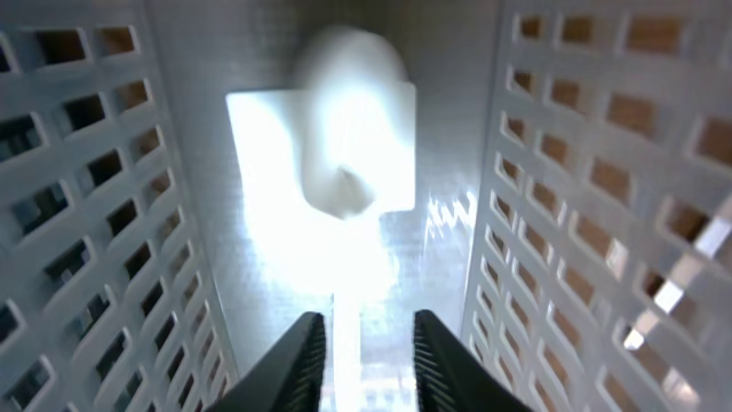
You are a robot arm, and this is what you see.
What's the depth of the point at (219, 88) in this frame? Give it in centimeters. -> The camera is 11.5 cm from the point at (219, 88).
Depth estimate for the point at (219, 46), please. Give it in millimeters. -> Estimated at 110 mm.
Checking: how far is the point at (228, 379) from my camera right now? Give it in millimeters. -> Estimated at 147 mm.
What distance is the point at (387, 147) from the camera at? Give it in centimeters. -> Its depth is about 12.3 cm.
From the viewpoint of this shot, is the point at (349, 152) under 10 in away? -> yes
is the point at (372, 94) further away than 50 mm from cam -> yes
